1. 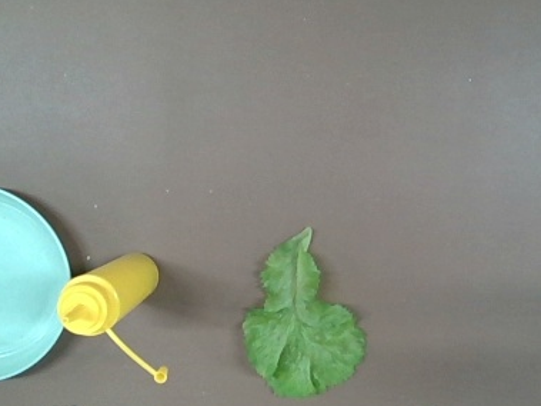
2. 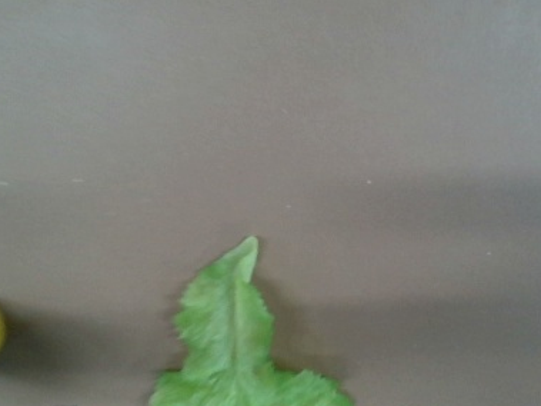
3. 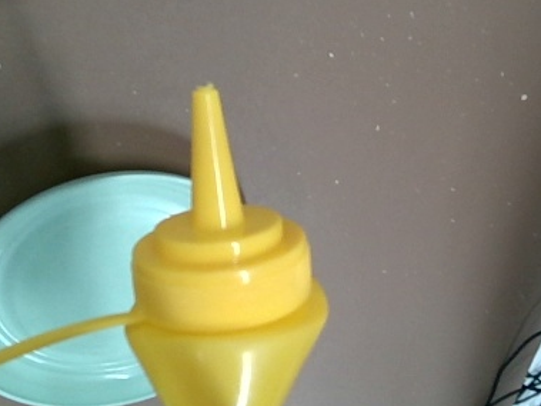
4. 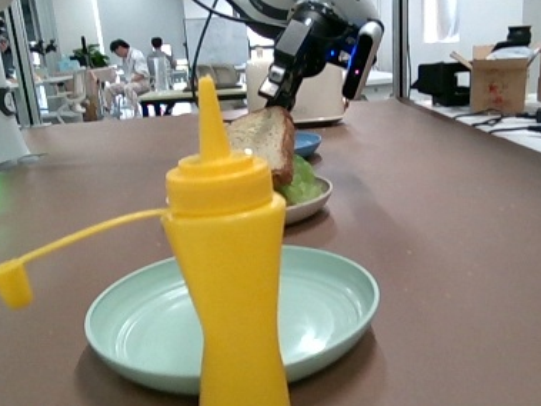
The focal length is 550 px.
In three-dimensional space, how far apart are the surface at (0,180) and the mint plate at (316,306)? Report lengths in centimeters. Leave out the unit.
75.0
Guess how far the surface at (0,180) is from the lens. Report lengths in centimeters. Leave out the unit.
95.0
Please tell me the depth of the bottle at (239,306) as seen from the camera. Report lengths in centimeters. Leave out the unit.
18.7
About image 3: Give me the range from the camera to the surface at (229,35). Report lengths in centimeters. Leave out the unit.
30.0
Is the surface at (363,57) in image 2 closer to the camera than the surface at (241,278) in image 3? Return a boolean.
false
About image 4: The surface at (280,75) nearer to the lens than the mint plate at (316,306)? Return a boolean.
false
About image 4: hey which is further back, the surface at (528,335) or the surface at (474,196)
surface at (474,196)
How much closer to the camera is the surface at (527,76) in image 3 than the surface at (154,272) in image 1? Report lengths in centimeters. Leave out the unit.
14.1
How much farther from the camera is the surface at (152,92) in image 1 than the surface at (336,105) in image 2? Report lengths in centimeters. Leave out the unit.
23.8
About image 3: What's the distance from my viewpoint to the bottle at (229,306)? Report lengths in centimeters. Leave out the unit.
10.7
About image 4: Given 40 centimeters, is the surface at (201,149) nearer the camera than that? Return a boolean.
true
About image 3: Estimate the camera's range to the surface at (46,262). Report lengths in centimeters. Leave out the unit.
32.9
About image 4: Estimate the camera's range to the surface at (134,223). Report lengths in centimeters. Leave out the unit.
65.6
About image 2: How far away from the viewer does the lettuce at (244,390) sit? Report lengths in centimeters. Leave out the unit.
32.6
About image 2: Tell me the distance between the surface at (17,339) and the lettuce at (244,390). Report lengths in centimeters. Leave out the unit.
14.0
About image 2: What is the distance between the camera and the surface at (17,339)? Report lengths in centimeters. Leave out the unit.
33.1
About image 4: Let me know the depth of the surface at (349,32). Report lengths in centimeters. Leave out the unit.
67.8
